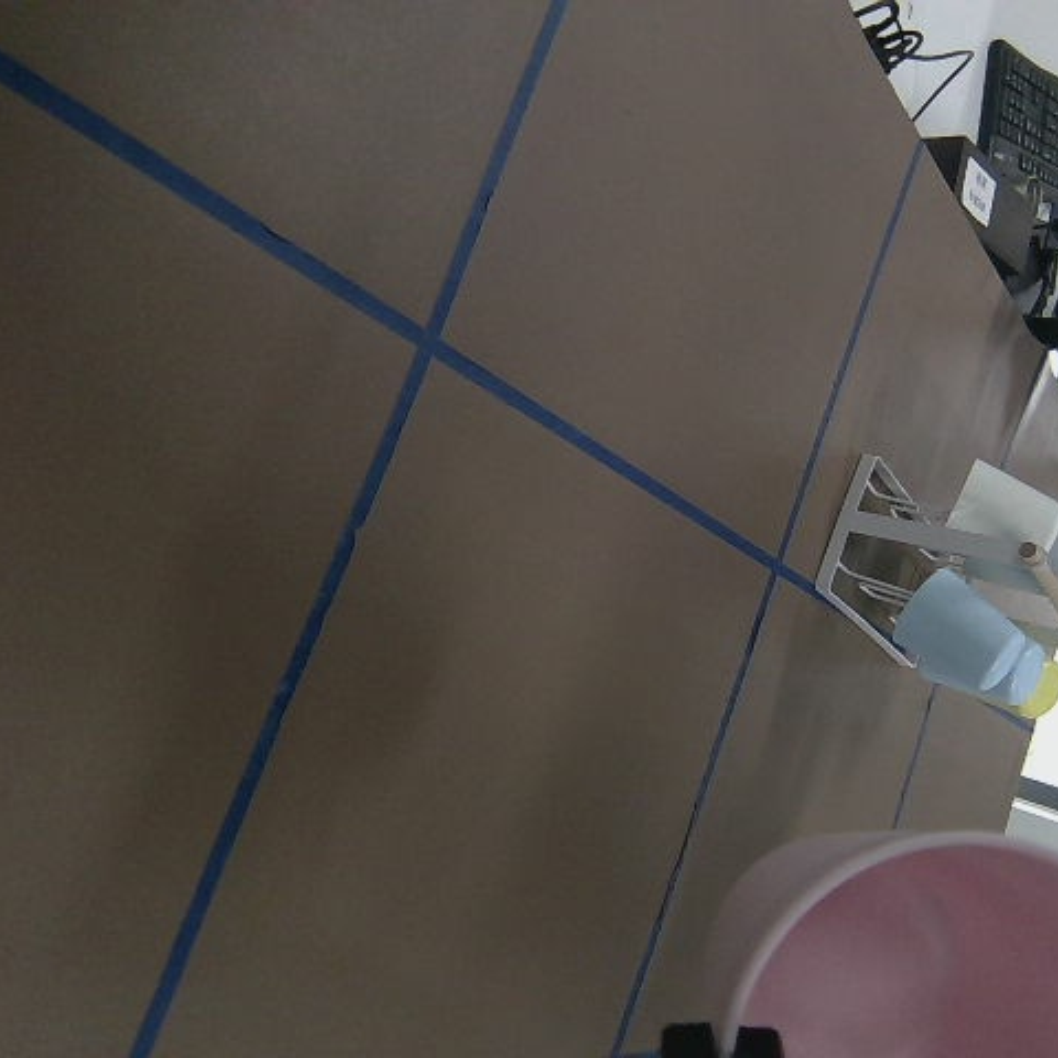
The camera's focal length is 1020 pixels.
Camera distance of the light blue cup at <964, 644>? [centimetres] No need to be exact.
81
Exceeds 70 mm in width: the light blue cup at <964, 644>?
Yes.
